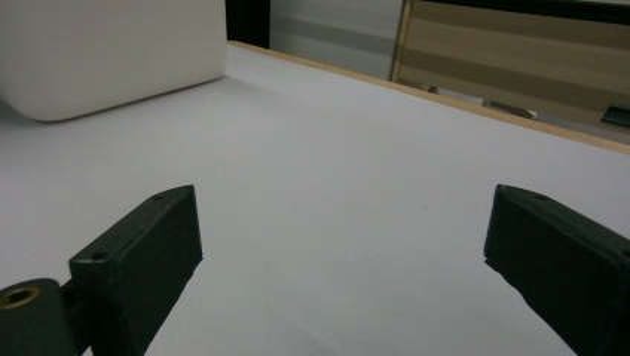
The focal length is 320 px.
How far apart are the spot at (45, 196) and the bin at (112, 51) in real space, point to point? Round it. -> 17 centimeters.
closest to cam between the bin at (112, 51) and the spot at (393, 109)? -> The bin at (112, 51).
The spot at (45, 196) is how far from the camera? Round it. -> 23 centimeters.
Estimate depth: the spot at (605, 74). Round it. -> 108 centimeters.
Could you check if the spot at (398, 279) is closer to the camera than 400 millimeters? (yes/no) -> Yes.
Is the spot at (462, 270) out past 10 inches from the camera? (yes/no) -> No.
